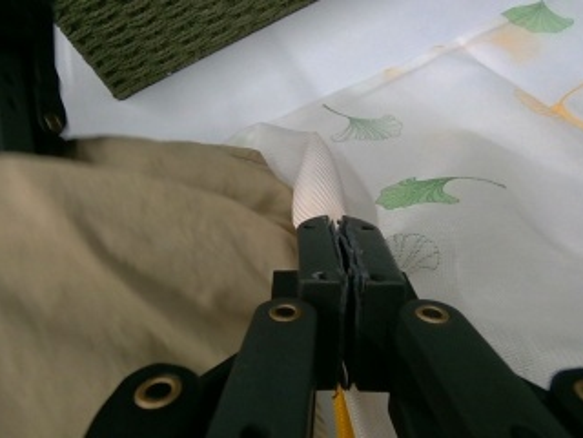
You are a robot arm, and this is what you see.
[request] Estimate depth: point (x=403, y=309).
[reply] about 0.070 m
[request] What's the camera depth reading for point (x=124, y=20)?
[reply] about 0.327 m
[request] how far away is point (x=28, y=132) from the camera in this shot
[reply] about 0.147 m
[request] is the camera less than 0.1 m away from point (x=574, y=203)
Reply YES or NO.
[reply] NO
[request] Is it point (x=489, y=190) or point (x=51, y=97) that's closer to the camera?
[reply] point (x=51, y=97)
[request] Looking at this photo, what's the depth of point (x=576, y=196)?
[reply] about 0.221 m
